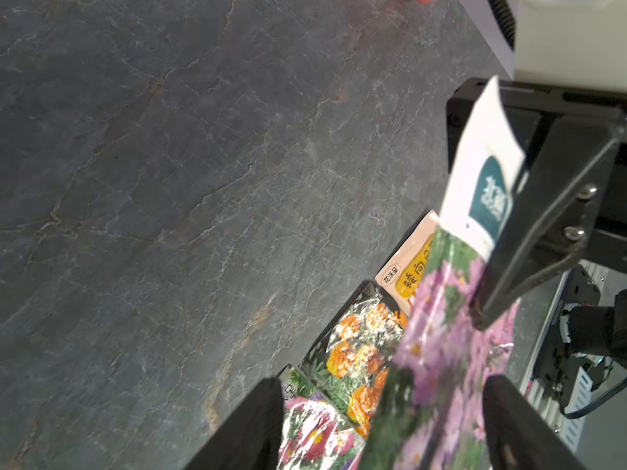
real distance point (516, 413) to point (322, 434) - 277 mm
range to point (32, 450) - 263 mm
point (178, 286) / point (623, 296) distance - 487 mm
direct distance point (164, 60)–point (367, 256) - 260 mm
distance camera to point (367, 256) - 358 mm
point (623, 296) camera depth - 346 mm
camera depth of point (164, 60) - 323 mm
